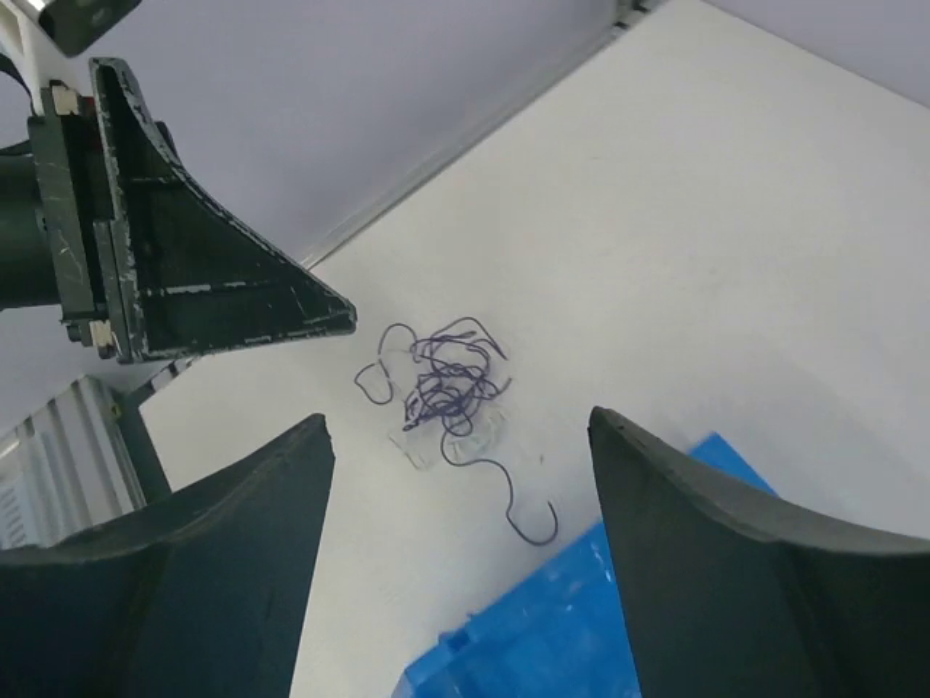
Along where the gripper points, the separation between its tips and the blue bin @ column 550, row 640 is 10 mm.
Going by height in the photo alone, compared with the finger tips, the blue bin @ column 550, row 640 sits lower.
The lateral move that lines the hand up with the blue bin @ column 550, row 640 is 56 mm right.
